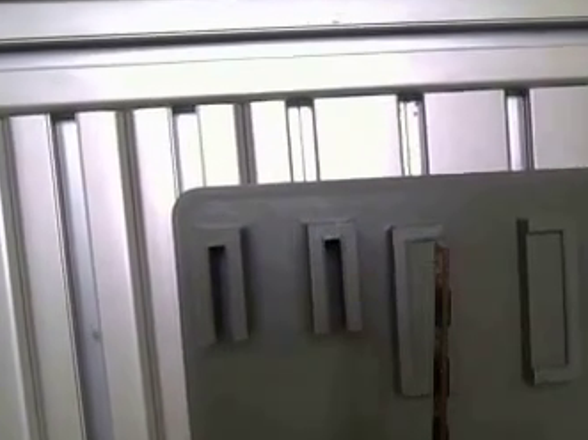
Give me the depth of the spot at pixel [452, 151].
9.8 inches.
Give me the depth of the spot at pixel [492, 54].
9.9 inches.
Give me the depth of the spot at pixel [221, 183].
9.8 inches.
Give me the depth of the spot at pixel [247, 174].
9.8 inches.
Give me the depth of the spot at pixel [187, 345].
9.5 inches.
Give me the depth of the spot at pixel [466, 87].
9.9 inches.
